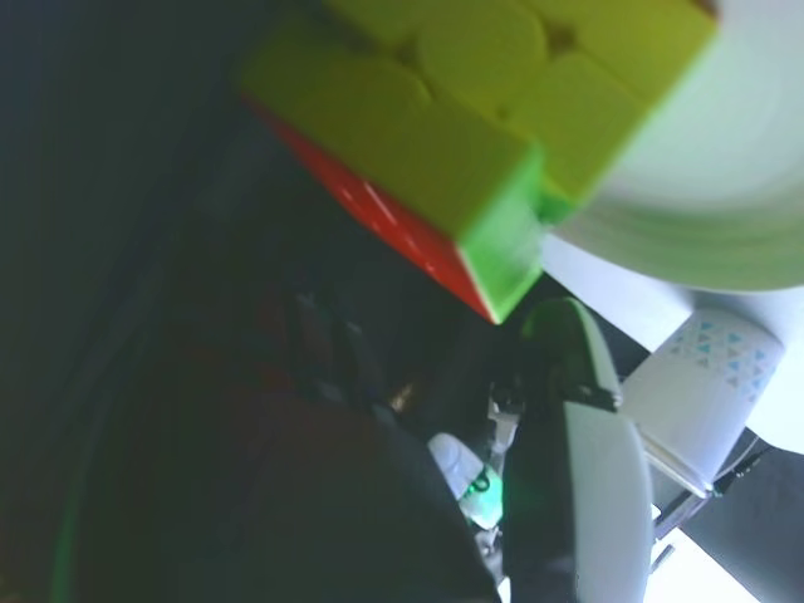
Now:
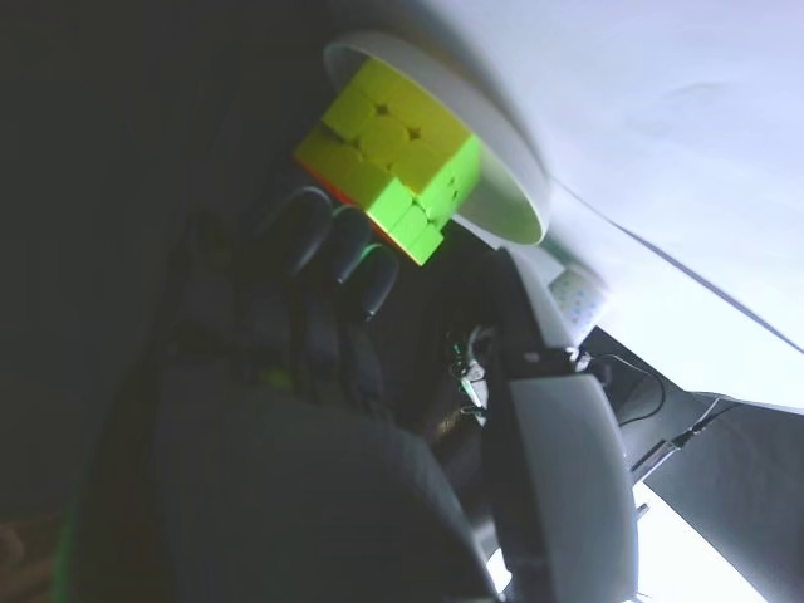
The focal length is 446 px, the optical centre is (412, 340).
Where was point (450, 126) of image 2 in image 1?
[656, 19]
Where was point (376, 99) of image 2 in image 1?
out of view
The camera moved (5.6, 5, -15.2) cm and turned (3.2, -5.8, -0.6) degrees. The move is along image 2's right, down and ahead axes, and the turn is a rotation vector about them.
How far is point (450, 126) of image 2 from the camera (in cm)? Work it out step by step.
In image 1: (656, 19)
Lens distortion: too large to triangulate
Depth by eye ≈ 26.4 cm
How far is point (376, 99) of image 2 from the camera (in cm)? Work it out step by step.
In image 1: out of view, so can't triangulate
Depth by eye ≈ 27.2 cm
